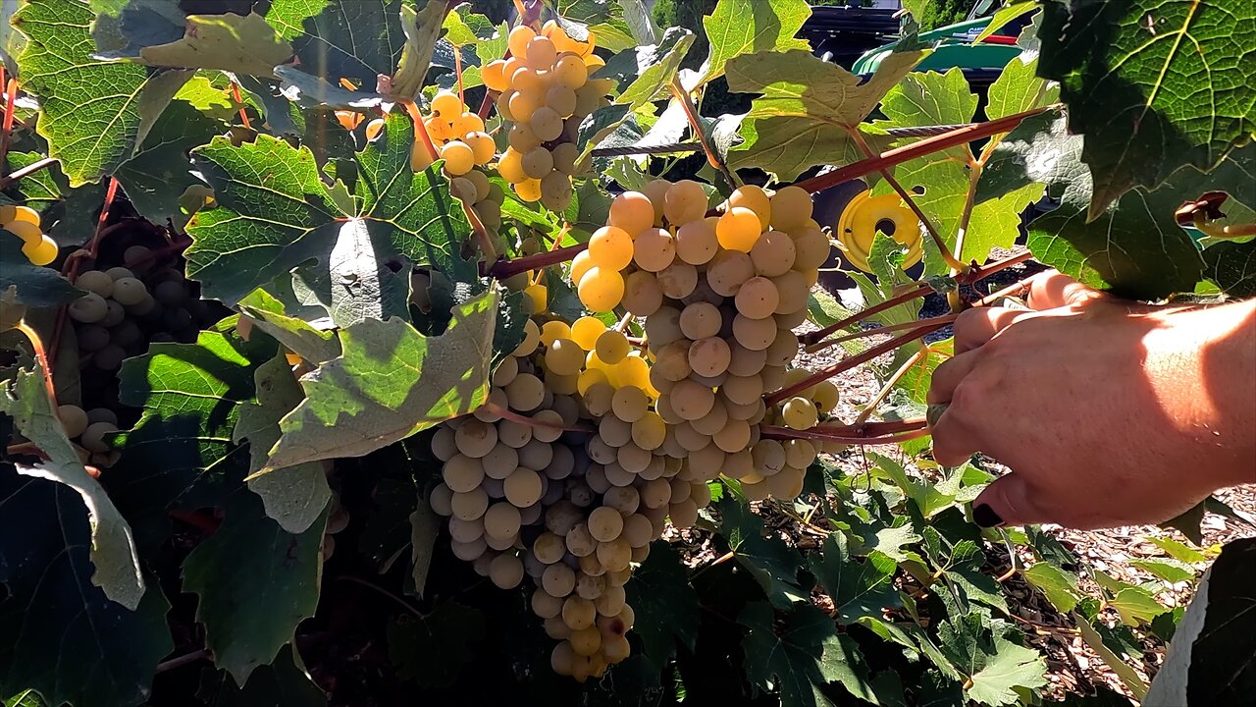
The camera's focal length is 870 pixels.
<question>Give me the range from the camera to the bunch of small grapes at pixel (565, 483).</question>
<answer>33.4 cm</answer>
<question>distance the reddish vine stem at pixel (919, 148) and the green grape leaf at pixel (319, 224)</question>
<answer>21.3 cm</answer>
<question>Could a parallel gripper set to 4 cm close around the bunch of small grapes at pixel (565, 483)? Answer yes or no.</question>
<answer>No</answer>
